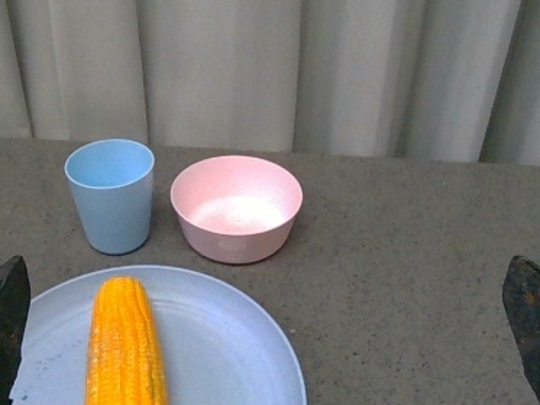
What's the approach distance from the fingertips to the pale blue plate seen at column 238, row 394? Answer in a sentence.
In the pointing direction, the distance still to close between the jaws and the pale blue plate is 0.173 m.

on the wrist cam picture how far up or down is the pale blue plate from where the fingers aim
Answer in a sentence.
In the gripper's frame, the pale blue plate sits relative to its pointing line, up or down, at 0.270 m down.

